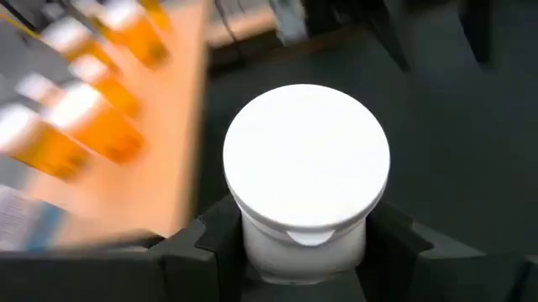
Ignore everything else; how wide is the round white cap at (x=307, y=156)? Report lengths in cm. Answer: About 4.1 centimetres across.
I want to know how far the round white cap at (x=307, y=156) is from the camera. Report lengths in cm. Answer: The depth is 6.9 centimetres.
